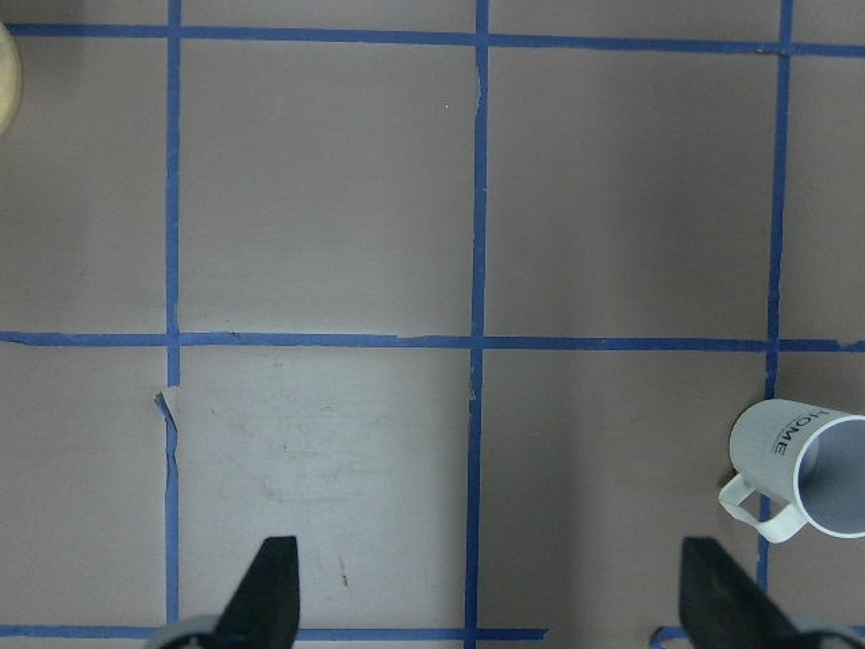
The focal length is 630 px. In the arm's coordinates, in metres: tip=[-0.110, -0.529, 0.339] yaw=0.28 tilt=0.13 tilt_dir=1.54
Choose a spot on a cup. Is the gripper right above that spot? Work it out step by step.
Cup: pixel (798, 453)
Going straight down, the gripper lands at: (439, 402)
Gap right in the image: about 0.235 m
Gap up in the image: about -0.030 m
Image right, in the arm's axes = (cos(yaw), sin(yaw)) = (cos(0.28), sin(0.28)) = (0.961, 0.276)
Image up, in the arm's axes = (-sin(yaw), cos(yaw)) = (-0.276, 0.961)
Move = gap right * image right + gap up * image up = 0.235 * (0.961, 0.276) + (-0.030) * (-0.276, 0.961) = (0.234, 0.036) m
Target = tip + move = (-0.110, -0.529) + (0.234, 0.036) = (0.124, -0.493) m
Distance to move = sqrt(0.234^2 + 0.036^2) = 0.237 m
Lined up (within 0.02 m)? 0.237 >= 0.02, so no
